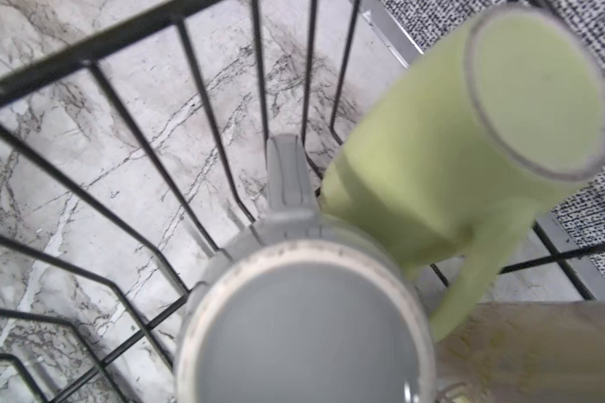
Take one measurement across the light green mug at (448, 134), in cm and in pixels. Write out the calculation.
Real size ≈ 6.0 cm
Edge pixels: (393, 84), (537, 217)
Size in the image = √((537 - 393)² + (217 - 84)²) = 196 px
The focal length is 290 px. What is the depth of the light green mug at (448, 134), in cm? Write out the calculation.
Depth = focal length · real size / size in the image = 290 · 6.0 / 196 = 8.9 cm
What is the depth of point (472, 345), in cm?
14.2
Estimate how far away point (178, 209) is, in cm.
19.0
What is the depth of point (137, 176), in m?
0.187
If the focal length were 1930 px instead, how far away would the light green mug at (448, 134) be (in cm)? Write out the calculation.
Depth = focal length · real size / size in the image = 1930 · 6.0 / 196 = 59.1 cm
